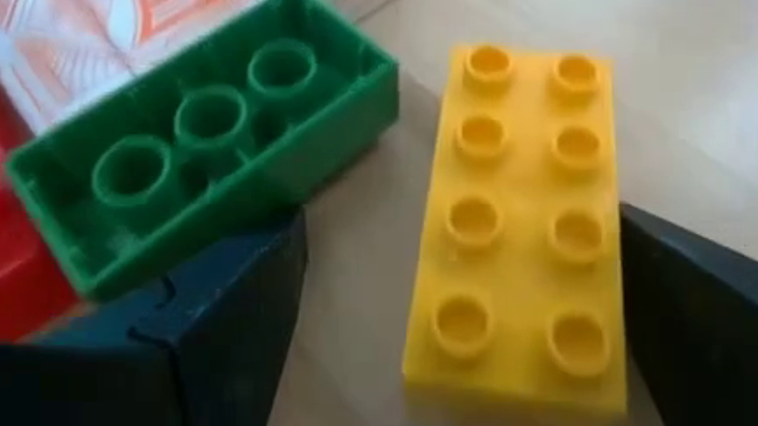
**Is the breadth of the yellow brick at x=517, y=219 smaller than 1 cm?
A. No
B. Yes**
A

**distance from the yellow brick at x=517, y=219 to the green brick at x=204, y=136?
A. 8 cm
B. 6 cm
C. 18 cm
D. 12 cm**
B

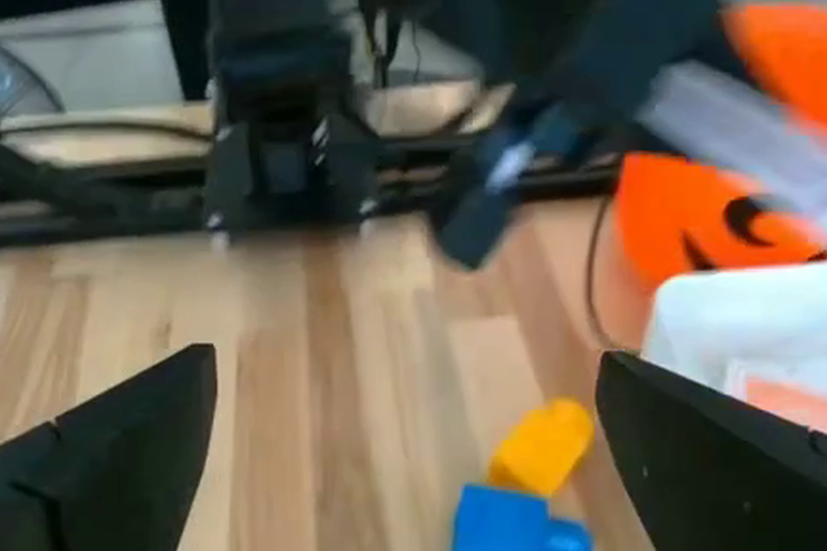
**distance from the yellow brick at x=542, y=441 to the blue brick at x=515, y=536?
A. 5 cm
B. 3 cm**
A

